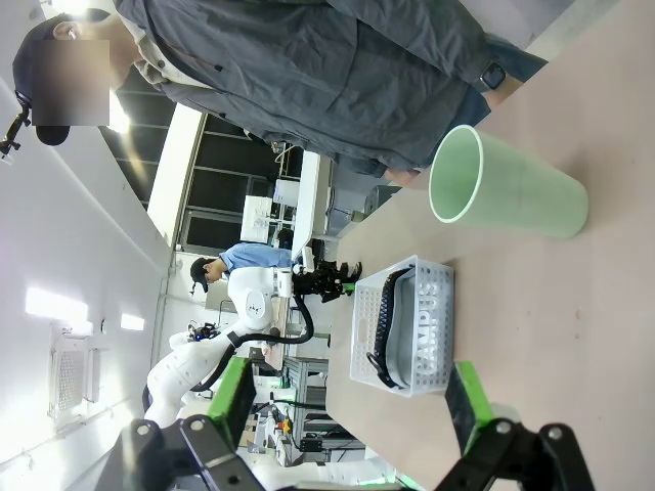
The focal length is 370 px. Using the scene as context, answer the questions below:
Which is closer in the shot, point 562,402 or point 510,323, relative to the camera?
point 562,402

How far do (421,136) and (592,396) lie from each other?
0.508 meters

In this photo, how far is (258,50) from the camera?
1.639 ft

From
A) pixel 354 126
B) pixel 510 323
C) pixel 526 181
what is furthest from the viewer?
pixel 354 126

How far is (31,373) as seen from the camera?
2727 millimetres

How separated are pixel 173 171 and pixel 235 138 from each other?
1040 millimetres

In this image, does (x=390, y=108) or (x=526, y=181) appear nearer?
(x=526, y=181)

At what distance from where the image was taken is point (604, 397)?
0.897ft

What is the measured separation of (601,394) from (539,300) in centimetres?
15.2

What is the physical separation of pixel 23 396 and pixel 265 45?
3820 millimetres

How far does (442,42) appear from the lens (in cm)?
45.6

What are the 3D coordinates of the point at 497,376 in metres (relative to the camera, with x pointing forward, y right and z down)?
(0.476, 0.254, 0.171)

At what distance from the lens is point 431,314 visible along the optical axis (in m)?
0.548

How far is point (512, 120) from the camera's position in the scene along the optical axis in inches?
18.48

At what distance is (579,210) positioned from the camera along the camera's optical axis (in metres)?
0.306

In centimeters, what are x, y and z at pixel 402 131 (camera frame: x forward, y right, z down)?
(63.0, 14.6, -22.5)

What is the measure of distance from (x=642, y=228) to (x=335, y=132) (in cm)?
51.2

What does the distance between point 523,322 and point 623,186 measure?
0.741ft

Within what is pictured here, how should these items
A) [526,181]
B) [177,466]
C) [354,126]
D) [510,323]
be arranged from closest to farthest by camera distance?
[177,466]
[526,181]
[510,323]
[354,126]

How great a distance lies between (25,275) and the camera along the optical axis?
2650 mm

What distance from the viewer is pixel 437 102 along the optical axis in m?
0.577

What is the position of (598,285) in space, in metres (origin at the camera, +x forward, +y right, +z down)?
(0.306, 0.282, 0.029)

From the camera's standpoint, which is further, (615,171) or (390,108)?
(390,108)
